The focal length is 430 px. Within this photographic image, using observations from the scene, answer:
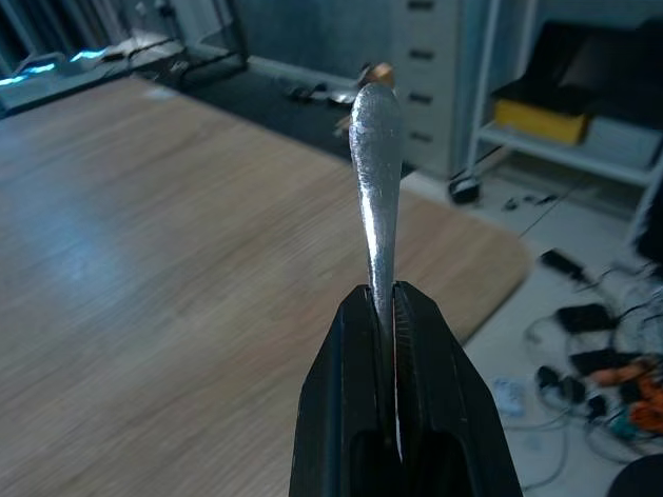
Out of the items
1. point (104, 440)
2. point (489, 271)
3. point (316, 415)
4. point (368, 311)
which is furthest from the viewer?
point (489, 271)

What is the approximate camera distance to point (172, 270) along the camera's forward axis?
272 mm

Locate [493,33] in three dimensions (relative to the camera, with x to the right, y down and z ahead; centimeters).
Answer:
(46.6, -61.9, 121.6)

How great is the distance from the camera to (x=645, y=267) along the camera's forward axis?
110.9 cm

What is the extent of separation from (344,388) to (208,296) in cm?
19.2

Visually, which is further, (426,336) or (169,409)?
(169,409)

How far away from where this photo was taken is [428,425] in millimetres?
64

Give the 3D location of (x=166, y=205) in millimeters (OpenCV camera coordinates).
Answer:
(-133, -34, 341)

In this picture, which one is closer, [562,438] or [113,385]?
[113,385]

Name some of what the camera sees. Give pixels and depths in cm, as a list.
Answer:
- metal utensil (374, 174): 11.0 cm

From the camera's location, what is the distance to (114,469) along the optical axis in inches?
6.91

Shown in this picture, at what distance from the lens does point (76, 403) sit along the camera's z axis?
0.668 ft

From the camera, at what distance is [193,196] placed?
0.346 m

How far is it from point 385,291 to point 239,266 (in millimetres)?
182

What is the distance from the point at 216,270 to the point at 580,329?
98.0cm

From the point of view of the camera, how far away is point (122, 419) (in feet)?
0.633

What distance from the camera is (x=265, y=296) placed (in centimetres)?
23.8
